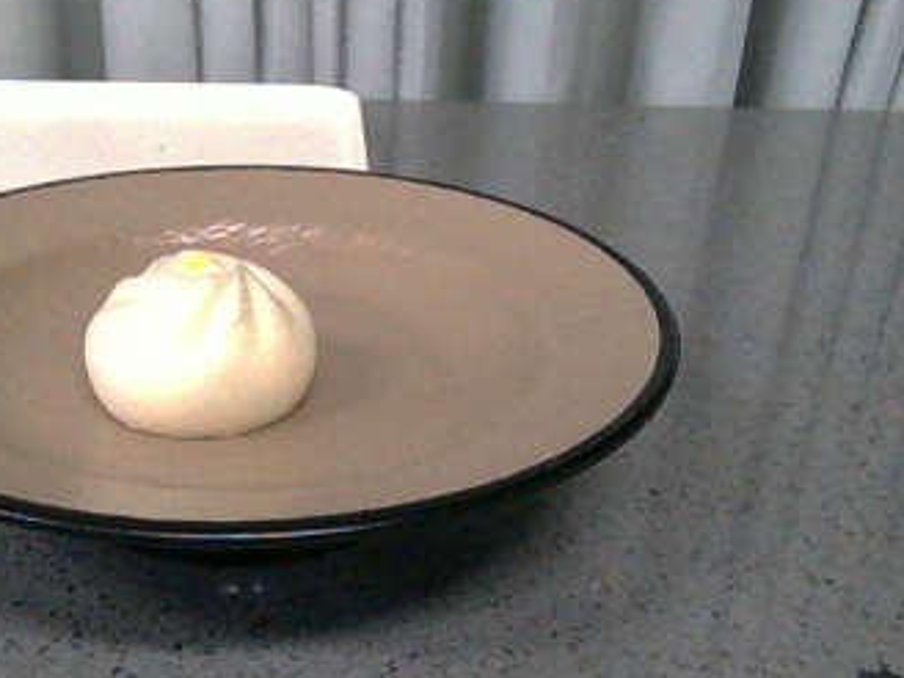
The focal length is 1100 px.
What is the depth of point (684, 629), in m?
0.243
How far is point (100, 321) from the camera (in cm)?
27.2
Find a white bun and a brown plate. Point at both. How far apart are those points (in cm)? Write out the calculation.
White bun: at (202, 345), depth ≈ 25.7 cm
Brown plate: at (458, 334), depth ≈ 31.7 cm
Difference in the image plane ≈ 7.0 cm
Depth difference = 31.7 - 25.7 = 6.0 cm
Total distance = sqrt(difference in the image plane^2 + depth difference^2) = sqrt(7.0^2 + 6.0^2) = 9.2 cm
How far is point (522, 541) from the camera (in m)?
0.271
